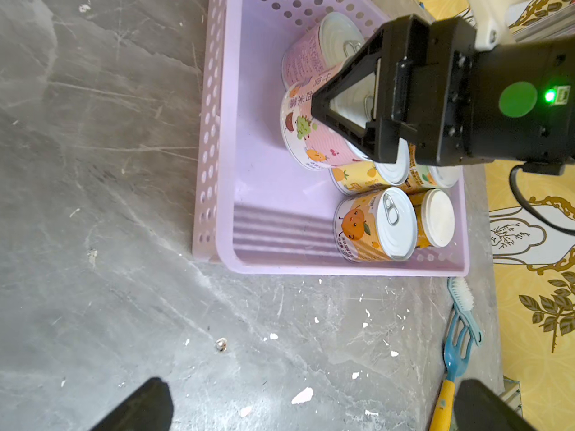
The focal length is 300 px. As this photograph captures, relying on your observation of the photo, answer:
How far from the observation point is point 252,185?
28.9 cm

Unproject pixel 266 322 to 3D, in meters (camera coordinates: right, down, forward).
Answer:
(-0.018, 0.093, 0.279)

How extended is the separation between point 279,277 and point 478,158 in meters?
0.19

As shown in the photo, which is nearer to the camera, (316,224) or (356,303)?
(316,224)

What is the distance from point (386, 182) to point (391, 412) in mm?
273

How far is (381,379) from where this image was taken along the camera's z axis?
1.194ft

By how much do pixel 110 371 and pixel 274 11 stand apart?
32.8 cm

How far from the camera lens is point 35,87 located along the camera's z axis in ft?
0.67

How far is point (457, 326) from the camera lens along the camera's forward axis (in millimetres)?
491

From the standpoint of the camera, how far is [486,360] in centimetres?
55.8

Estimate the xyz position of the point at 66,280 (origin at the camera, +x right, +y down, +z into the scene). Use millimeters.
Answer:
(-138, 38, 199)

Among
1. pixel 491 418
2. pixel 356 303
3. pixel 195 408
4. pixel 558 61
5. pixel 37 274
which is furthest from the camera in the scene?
pixel 356 303

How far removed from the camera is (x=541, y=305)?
2.044 ft

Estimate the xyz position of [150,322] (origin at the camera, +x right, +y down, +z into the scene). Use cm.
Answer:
(-9.7, 7.2, 22.3)

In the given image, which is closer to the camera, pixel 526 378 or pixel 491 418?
pixel 491 418

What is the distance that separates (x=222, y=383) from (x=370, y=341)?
19.5 centimetres

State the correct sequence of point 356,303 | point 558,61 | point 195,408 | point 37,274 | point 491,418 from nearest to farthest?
point 491,418, point 558,61, point 37,274, point 195,408, point 356,303

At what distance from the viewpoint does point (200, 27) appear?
0.28 meters

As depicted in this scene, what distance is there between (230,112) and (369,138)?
8.5 cm

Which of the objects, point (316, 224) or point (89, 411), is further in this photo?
point (316, 224)

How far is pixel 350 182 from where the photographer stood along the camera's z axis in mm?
344

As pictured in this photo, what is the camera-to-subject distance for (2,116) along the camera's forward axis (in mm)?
193

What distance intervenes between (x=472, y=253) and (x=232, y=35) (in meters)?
0.58
